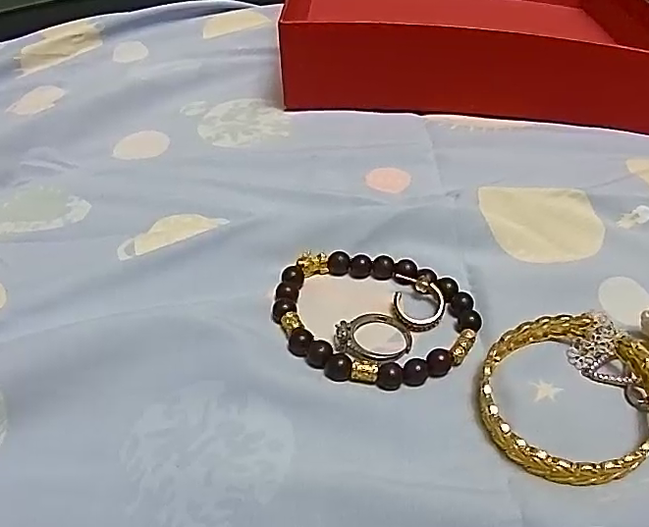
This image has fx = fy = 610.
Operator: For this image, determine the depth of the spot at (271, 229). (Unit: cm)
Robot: 22.9 centimeters
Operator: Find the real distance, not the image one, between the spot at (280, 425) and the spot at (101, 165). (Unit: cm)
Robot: 17.5 centimeters
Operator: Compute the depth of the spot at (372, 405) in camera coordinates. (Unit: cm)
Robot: 17.1 centimeters
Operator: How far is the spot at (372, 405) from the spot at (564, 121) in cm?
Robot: 20.5 centimeters
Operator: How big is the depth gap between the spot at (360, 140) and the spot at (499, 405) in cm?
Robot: 11.5 centimeters
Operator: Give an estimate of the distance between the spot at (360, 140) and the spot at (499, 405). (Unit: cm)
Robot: 15.5 centimeters
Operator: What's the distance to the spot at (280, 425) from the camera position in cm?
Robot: 16.6 centimeters
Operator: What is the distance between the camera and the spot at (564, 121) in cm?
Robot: 29.6 centimeters
